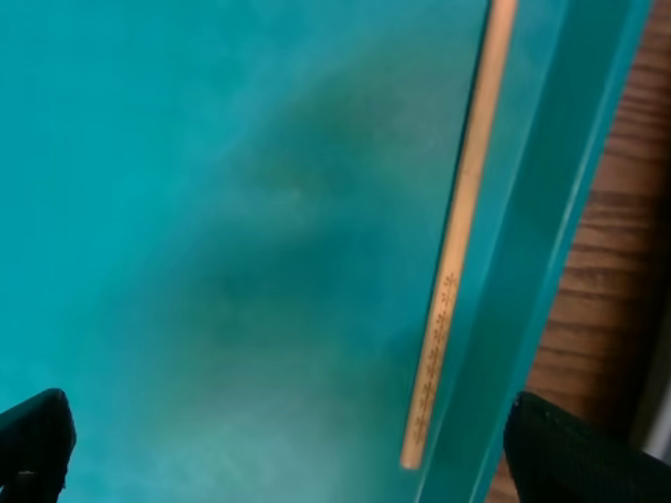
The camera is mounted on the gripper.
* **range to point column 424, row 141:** 5.9 in.
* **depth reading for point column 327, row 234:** 6.2 in.
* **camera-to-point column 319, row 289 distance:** 6.3 in.
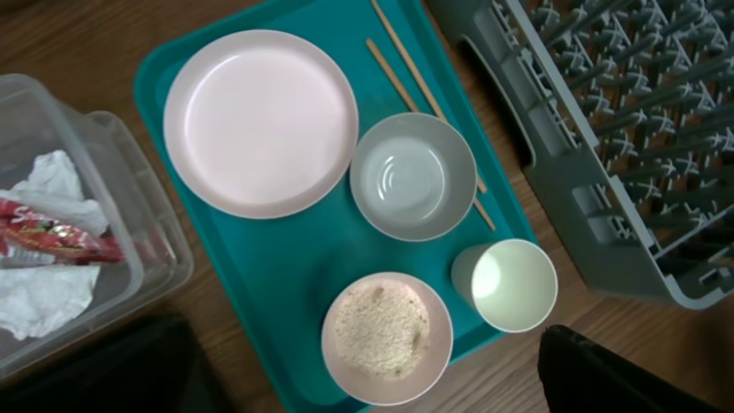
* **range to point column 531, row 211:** 16.0 in.
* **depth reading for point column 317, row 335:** 14.8 in.
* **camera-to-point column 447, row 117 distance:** 15.7 in.
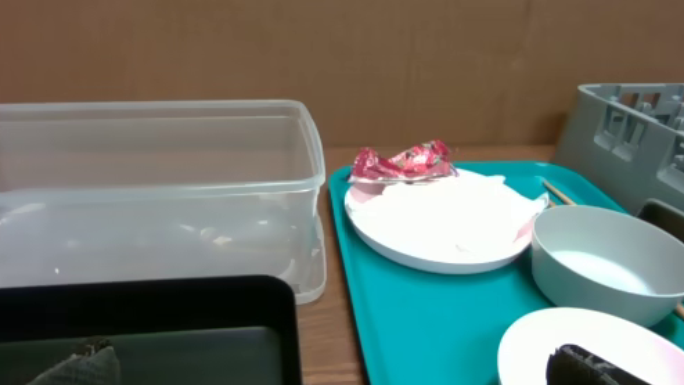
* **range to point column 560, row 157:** 23.6 in.
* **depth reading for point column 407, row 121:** 24.8 in.
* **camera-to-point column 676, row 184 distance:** 17.3 in.
